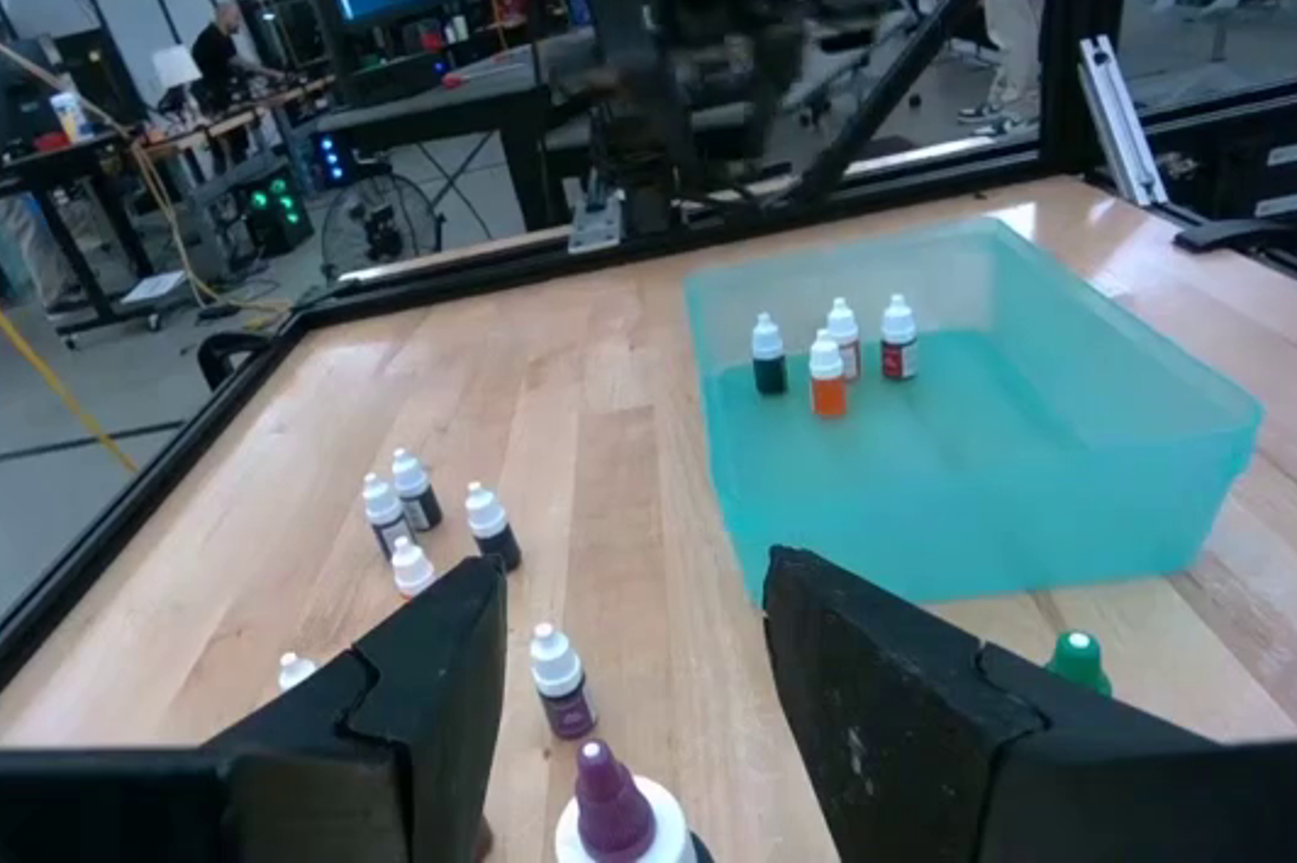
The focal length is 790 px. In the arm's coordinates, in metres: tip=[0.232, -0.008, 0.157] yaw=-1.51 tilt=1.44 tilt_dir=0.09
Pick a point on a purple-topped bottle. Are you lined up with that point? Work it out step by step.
Purple-topped bottle: pixel (608, 803)
Where the gripper would land if lowered vertically: below the image
Error right in the image: about -0.013 m
Error up in the image: about 0.009 m
Image right, in the arm's axes = (cos(yaw), sin(yaw)) = (cos(-1.51), sin(-1.51)) = (0.061, -0.998)
Image up, in the arm's axes = (-sin(yaw), cos(yaw)) = (0.998, 0.061)
Move = error right * image right + error up * image up = -0.013 * (0.061, -0.998) + 0.009 * (0.998, 0.061) = (0.008, 0.014) m
Target = tip + move = (0.232, -0.008) + (0.008, 0.014) = (0.240, 0.006) m
Distance to move = sqrt(0.008^2 + 0.014^2) = 0.016 m
Lined up (within 0.02 m)? 0.016 < 0.02, so yes
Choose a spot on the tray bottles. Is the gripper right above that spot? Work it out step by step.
Tray bottles: pixel (832, 354)
Where the gripper would land if lowered vertically: below the image
Error right in the image: about 0.115 m
Error up in the image: about 0.306 m
Image right, in the arm's axes = (cos(yaw), sin(yaw)) = (cos(-1.51), sin(-1.51)) = (0.061, -0.998)
Image up, in the arm's axes = (-sin(yaw), cos(yaw)) = (0.998, 0.061)
Move = error right * image right + error up * image up = 0.115 * (0.061, -0.998) + 0.306 * (0.998, 0.061) = (0.312, -0.096) m
Target = tip + move = (0.232, -0.008) + (0.312, -0.096) = (0.544, -0.104) m
Distance to move = sqrt(0.312^2 + (-0.096)^2) = 0.326 m
Lined up (within 0.02 m)? 0.326 >= 0.02, so no
